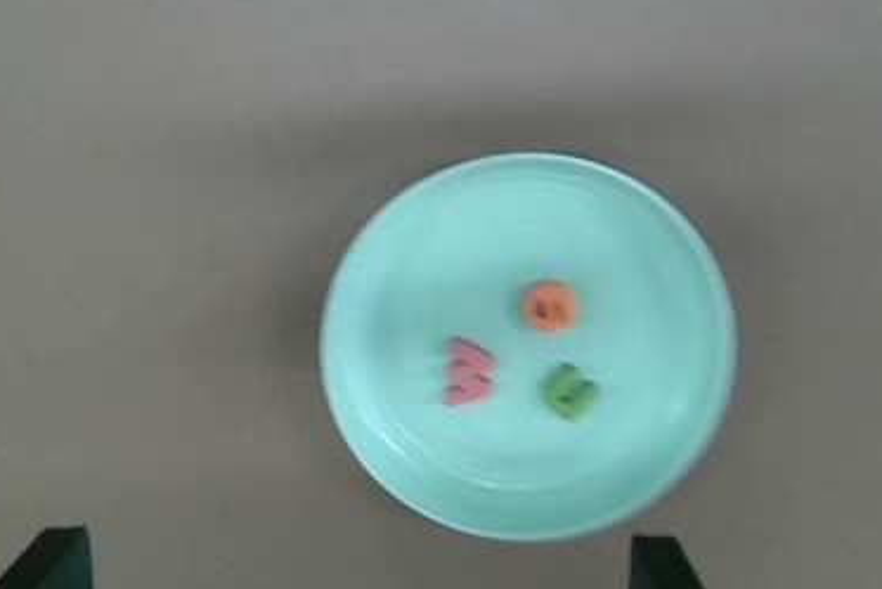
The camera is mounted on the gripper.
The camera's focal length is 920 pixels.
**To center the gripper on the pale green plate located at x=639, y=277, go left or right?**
The side of the gripper that the pale green plate located at x=639, y=277 is on is the right.

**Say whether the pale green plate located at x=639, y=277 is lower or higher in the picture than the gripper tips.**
The pale green plate located at x=639, y=277 is higher in the picture.

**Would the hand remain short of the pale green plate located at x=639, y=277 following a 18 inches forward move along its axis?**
No.

